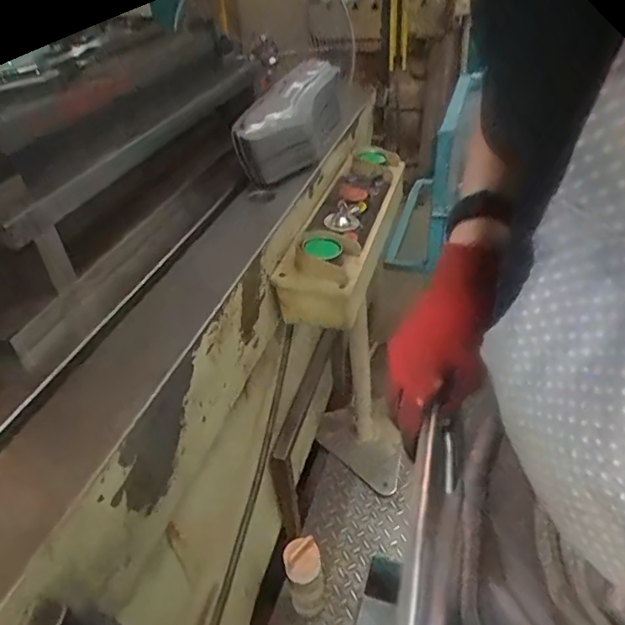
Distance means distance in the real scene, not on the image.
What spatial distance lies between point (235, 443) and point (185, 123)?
58.9 centimetres

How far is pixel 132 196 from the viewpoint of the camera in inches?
35.38

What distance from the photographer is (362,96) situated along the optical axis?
4.723 feet

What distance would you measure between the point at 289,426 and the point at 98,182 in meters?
0.591

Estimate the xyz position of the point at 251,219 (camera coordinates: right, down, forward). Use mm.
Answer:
(-113, -172, 932)

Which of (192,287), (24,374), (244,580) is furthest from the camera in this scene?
(244,580)

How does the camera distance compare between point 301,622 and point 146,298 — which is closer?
point 146,298

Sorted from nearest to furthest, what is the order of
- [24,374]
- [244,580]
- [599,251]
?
[599,251] → [24,374] → [244,580]

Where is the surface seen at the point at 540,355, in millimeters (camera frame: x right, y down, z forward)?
(104, 20, 229)

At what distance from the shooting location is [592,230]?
0.624ft

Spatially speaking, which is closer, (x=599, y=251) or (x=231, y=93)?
(x=599, y=251)

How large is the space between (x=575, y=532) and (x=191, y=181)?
2.906ft

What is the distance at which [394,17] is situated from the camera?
4.773ft

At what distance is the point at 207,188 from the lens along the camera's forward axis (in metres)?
1.072

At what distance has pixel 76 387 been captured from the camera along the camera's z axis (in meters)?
0.590

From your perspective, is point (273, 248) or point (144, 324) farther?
point (273, 248)

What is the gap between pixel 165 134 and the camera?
2.828ft

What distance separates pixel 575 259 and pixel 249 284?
0.620 metres

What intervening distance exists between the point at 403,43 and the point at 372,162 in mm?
552

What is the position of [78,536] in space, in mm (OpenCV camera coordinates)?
(-214, 205, 460)

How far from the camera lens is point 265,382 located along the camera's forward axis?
906mm

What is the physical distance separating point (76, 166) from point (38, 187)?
0.060 m

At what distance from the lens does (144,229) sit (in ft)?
2.755
